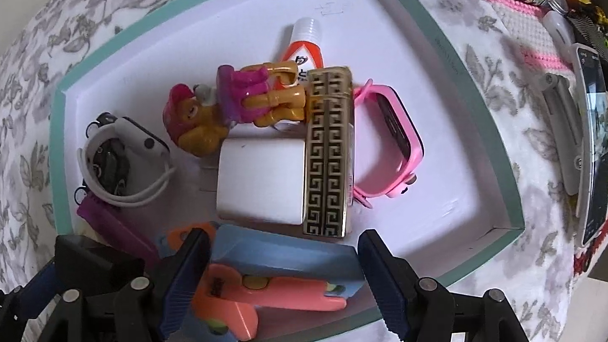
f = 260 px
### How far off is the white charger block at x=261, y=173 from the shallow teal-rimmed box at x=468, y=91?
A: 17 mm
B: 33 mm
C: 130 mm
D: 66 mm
C

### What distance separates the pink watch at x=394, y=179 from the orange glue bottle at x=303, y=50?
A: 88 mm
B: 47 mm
A

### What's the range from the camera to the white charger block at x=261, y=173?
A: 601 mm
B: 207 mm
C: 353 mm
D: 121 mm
D

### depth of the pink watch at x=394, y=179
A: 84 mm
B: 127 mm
B

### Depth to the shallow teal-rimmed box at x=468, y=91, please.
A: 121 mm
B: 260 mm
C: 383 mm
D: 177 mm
A

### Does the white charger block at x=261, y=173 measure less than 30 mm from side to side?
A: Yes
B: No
B

